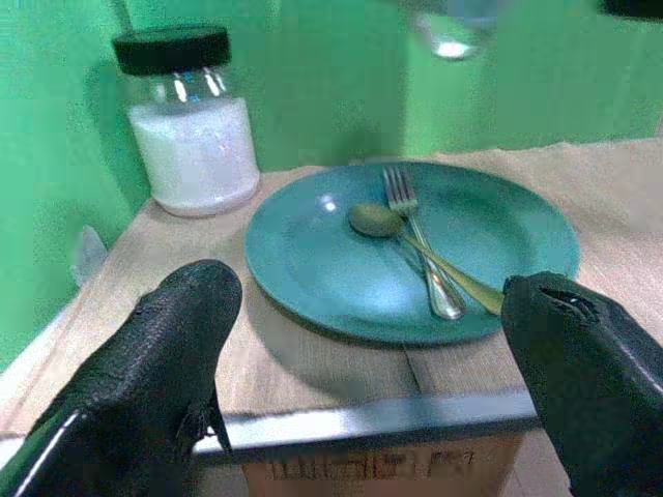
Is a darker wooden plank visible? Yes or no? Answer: No.
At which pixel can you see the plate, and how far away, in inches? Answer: (411, 256), 11.8 in
